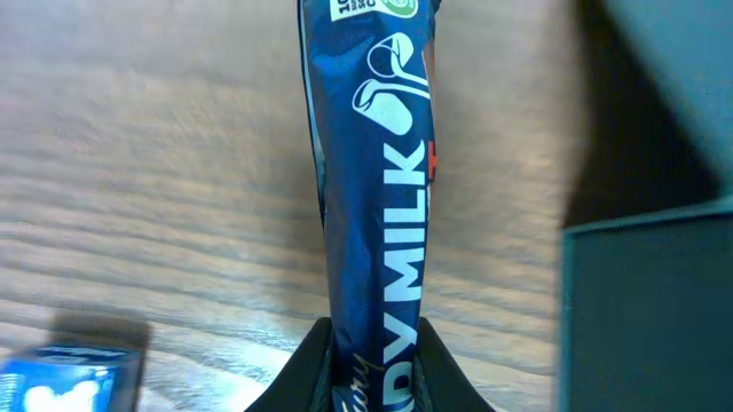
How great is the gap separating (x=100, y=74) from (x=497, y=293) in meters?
0.209

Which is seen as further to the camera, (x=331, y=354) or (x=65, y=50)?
(x=65, y=50)

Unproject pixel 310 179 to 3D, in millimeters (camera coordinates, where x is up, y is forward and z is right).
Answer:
(13, 170, -27)

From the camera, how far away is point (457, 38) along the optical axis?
0.607 ft

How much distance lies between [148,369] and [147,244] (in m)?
0.052

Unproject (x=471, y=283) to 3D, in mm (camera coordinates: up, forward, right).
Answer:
(-35, 169, 46)

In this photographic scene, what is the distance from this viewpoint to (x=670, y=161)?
0.603 ft

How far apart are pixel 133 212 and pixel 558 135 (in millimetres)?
201

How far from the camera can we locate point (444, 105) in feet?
0.589

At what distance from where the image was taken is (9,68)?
168 mm

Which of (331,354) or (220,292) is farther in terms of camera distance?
(220,292)

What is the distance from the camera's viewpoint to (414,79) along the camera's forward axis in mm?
68

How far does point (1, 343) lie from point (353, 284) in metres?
0.173

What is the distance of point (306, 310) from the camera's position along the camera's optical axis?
0.531 feet

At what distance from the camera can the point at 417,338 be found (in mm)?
79

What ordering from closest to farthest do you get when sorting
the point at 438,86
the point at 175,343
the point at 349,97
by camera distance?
the point at 349,97 < the point at 175,343 < the point at 438,86

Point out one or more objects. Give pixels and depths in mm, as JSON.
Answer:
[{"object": "blurred light blue packet", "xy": [69, 372], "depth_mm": 131}, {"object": "dark blue chocolate bar", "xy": [384, 196], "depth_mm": 68}]

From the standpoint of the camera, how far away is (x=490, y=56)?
0.607ft
